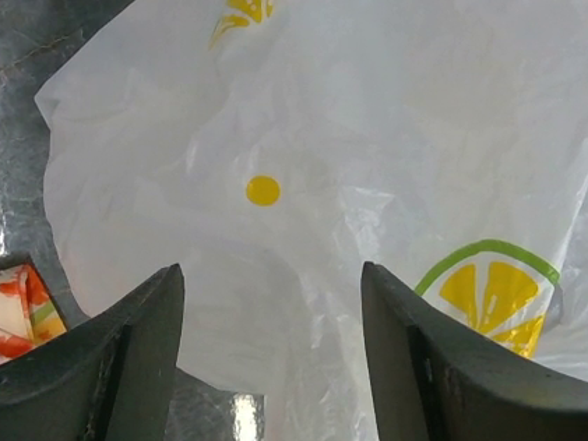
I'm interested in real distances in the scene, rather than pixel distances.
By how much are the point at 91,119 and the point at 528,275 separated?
0.609ft

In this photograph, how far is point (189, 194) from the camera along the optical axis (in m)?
0.18

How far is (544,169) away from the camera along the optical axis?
0.542ft

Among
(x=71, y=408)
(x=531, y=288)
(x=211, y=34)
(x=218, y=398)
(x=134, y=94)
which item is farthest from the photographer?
(x=218, y=398)

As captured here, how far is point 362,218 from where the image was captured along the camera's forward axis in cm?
19.1

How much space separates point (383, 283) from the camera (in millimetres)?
133

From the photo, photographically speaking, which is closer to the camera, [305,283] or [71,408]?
[71,408]

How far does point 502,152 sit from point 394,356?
3.59 inches

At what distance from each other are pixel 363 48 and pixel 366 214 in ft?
0.20

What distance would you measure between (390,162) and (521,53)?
5.4cm

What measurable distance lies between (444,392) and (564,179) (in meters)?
0.11

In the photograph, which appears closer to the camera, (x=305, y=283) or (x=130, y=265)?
(x=305, y=283)

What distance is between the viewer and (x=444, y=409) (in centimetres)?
8.0

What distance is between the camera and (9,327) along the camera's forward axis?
0.27 metres

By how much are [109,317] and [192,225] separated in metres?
0.07

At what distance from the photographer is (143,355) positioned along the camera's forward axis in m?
0.10

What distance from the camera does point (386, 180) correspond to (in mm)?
191

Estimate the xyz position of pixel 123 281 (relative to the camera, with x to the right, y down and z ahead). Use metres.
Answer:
(-0.060, 0.022, 0.193)

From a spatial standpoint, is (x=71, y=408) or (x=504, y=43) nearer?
(x=71, y=408)

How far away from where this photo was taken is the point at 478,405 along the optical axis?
2.63 inches

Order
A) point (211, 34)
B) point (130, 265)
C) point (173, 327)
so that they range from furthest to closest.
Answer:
point (211, 34) → point (130, 265) → point (173, 327)

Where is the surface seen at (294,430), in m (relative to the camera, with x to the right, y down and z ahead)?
(0.000, 0.061, 0.159)

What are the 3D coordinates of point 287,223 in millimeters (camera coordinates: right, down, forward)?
(-2, 1, 190)
